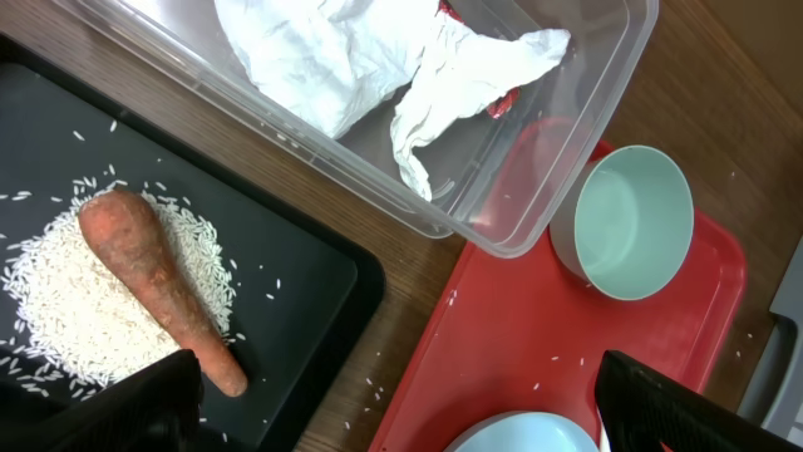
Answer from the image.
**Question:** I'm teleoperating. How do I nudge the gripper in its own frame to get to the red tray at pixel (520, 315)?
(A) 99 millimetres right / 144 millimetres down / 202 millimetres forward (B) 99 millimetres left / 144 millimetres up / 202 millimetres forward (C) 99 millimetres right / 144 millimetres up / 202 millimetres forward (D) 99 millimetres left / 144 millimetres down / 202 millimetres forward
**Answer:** (A)

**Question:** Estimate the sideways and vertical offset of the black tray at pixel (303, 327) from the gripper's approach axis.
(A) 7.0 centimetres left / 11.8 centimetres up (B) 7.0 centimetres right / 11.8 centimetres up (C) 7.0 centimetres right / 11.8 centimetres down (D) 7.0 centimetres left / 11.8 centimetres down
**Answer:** (D)

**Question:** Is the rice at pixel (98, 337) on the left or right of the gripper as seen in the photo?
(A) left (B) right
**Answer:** (A)

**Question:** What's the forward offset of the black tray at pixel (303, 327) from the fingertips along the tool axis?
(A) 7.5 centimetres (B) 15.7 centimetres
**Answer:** (B)

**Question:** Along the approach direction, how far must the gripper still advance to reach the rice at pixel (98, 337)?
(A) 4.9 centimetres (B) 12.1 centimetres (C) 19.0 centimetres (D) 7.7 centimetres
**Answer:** (B)

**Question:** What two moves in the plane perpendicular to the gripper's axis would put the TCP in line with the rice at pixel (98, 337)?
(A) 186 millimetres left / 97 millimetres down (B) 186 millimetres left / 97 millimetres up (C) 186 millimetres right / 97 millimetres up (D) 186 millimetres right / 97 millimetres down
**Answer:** (A)

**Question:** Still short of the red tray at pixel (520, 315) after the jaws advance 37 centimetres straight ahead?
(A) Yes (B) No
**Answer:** (B)

